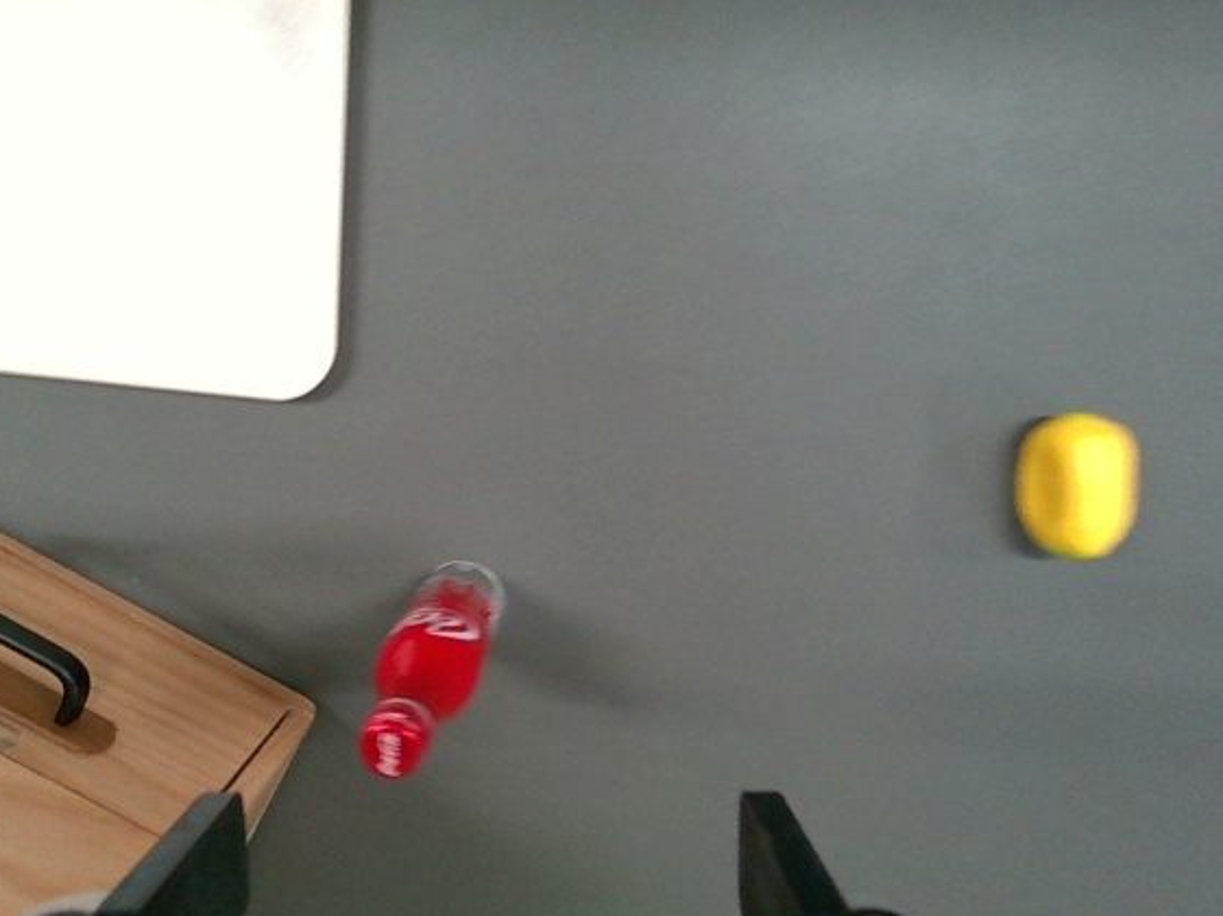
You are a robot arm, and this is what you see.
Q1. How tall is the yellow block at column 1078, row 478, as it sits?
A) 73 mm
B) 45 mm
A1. B

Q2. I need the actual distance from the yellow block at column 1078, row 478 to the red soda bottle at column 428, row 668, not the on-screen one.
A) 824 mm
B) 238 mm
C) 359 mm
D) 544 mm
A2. C

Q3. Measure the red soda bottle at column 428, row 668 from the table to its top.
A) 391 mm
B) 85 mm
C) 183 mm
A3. C

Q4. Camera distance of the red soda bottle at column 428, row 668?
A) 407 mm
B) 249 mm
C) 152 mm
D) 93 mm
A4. A

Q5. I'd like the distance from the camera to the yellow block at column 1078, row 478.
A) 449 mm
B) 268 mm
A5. A

